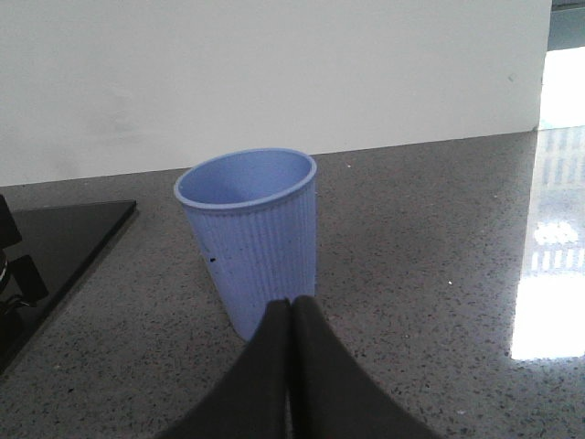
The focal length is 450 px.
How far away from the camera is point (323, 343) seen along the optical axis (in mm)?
89

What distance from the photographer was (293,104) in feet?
1.821

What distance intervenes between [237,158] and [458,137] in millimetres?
351

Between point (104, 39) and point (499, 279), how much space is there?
19.24 inches

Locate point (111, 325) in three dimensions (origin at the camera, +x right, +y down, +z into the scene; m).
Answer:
(-0.132, 0.082, 0.322)

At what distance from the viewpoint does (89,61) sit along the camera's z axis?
1.762 ft

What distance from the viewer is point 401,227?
15.21 inches

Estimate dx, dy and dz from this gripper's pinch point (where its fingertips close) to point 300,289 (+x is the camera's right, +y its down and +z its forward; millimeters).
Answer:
(2, 17, 158)

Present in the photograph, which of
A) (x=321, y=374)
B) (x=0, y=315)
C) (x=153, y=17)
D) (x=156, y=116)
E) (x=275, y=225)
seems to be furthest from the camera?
(x=156, y=116)

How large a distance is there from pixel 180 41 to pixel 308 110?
170mm

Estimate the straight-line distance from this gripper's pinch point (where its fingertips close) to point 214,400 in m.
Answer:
0.048

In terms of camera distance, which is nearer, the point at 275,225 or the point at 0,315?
the point at 275,225

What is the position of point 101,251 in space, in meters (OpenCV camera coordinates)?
(-0.182, 0.039, 0.423)

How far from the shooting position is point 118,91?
0.552 meters

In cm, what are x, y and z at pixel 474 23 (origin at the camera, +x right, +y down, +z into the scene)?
(19.4, -20.2, 49.0)

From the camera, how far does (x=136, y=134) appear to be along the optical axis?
1.891 ft

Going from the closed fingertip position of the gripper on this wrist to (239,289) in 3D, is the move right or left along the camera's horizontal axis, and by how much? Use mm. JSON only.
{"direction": "left", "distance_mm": 33}

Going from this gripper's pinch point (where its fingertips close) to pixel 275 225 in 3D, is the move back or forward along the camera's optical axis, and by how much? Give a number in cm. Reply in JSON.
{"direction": "forward", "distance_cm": 12.4}

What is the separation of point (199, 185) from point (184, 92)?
0.310 meters

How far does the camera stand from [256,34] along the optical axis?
1.712ft

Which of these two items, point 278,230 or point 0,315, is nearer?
point 278,230

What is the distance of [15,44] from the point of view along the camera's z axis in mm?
531

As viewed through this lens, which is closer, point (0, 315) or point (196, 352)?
point (196, 352)

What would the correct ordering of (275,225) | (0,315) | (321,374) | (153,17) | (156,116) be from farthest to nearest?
(156,116)
(153,17)
(0,315)
(275,225)
(321,374)

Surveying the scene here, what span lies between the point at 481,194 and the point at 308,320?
36.4 cm

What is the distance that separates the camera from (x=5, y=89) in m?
0.555

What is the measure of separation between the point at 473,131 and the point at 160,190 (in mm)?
382
